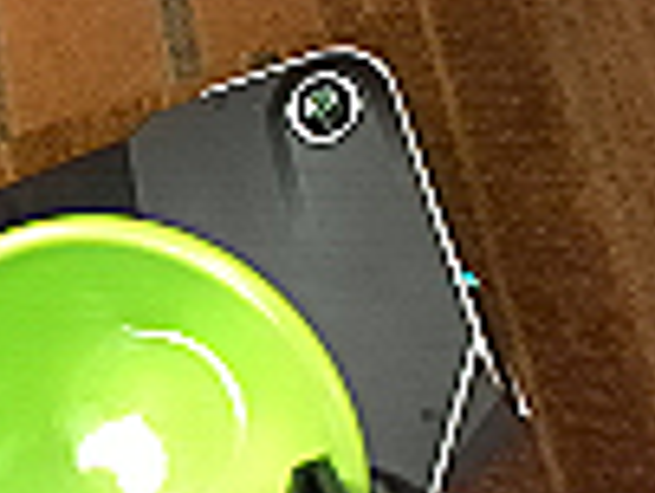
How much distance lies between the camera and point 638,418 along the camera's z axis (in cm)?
64.4

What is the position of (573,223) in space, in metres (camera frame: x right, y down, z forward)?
(0.259, -0.025, 0.662)

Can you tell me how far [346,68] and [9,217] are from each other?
1.173ft

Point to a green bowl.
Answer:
(100, 385)

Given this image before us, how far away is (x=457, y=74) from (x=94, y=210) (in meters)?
0.44

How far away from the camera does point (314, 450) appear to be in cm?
17.1

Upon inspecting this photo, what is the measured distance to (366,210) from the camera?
42.4 cm

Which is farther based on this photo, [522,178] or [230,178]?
[522,178]

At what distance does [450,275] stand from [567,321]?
0.30m

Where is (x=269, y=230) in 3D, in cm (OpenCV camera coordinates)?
(-4.4, -1.2, 43.8)

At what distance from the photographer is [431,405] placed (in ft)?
1.32

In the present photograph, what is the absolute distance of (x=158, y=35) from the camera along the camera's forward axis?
772 mm

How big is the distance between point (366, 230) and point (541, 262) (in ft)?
1.04

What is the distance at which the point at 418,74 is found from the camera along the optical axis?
0.70 meters

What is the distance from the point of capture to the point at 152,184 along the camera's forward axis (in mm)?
466

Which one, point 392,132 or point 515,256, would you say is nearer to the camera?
point 392,132

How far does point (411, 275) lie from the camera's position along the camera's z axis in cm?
41.6
